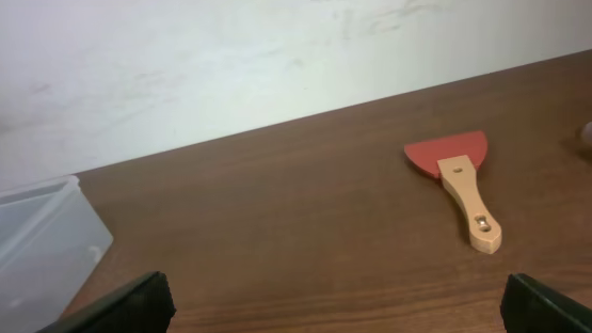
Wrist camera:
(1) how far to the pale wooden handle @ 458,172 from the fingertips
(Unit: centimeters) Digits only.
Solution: 30.5
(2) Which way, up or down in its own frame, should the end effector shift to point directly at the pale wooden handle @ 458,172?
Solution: down
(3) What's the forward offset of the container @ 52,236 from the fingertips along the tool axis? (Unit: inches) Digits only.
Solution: 8.8
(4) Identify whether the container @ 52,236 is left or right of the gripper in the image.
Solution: left
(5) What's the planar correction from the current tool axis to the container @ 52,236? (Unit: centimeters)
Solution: left: 29.8 and down: 15.1
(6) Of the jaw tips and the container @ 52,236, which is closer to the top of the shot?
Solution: the container @ 52,236
